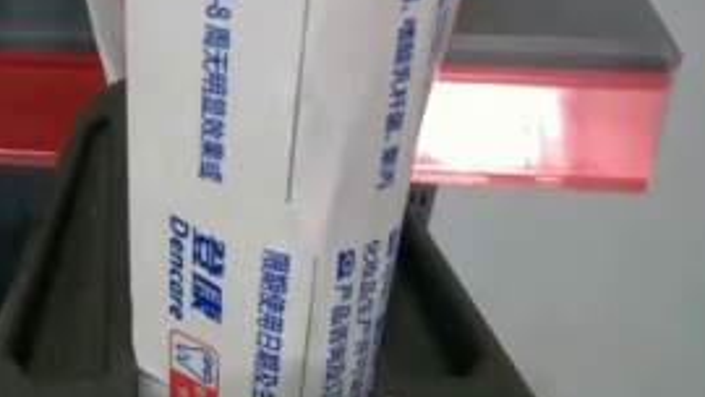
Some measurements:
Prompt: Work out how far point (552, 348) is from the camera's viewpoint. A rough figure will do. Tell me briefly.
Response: Point (552, 348) has a depth from the camera of 145cm.

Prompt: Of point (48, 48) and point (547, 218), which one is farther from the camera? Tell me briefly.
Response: Of point (547, 218) and point (48, 48), the one sitting further away is point (547, 218).

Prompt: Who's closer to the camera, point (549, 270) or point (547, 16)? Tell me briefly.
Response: Between point (547, 16) and point (549, 270), the nearer to the camera turns out to be point (547, 16).

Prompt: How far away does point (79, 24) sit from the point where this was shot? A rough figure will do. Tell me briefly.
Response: Point (79, 24) has a depth from the camera of 29cm.

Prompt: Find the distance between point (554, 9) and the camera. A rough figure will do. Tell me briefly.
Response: The depth of point (554, 9) is 32cm.

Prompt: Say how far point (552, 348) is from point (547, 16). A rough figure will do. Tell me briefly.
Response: From point (552, 348) to point (547, 16) it is 119cm.

